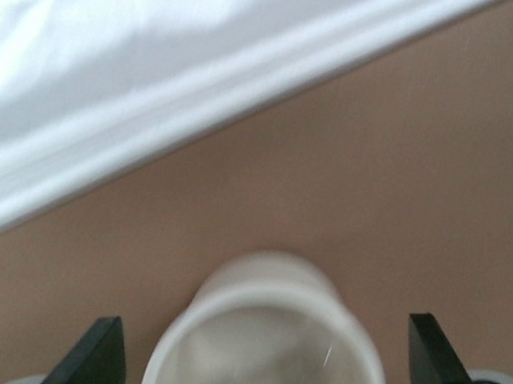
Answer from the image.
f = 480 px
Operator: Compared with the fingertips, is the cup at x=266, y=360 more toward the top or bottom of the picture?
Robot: bottom
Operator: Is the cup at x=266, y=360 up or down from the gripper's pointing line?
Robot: down
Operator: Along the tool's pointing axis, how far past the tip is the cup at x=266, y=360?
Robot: 9.3cm
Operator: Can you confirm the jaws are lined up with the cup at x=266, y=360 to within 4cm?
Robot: no
